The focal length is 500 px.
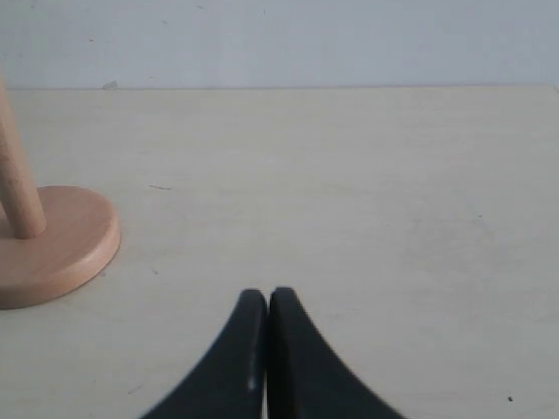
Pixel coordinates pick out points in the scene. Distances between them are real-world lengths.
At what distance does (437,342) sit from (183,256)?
0.20 metres

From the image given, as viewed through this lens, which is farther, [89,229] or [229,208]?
[229,208]

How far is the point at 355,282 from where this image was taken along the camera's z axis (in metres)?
0.38

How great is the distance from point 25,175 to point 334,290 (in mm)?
242

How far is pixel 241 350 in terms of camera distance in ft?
0.29

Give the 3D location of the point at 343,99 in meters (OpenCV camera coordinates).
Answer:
(0.084, -0.145, 0.648)

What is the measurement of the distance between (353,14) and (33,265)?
466 mm

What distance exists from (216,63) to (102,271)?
364 mm

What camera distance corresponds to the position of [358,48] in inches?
25.30

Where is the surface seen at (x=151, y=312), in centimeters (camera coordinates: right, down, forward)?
(-9.1, 7.3, 35.4)

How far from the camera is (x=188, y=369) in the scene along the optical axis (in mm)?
317

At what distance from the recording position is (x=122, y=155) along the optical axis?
53.3cm

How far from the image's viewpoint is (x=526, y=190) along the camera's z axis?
0.47 meters

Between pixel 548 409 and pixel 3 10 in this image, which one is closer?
pixel 548 409

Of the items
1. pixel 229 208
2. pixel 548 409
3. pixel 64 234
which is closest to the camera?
pixel 548 409

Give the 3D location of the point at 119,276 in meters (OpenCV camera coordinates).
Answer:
(-0.123, 0.051, 0.383)

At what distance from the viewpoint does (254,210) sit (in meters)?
0.45

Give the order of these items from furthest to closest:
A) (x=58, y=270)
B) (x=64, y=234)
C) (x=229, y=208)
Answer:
(x=229, y=208) > (x=64, y=234) > (x=58, y=270)

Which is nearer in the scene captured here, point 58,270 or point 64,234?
point 58,270

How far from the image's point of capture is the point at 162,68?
659mm

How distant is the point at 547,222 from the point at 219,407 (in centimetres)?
43.8

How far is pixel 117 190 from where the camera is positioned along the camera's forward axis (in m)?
0.48

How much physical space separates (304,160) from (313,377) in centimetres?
44.9
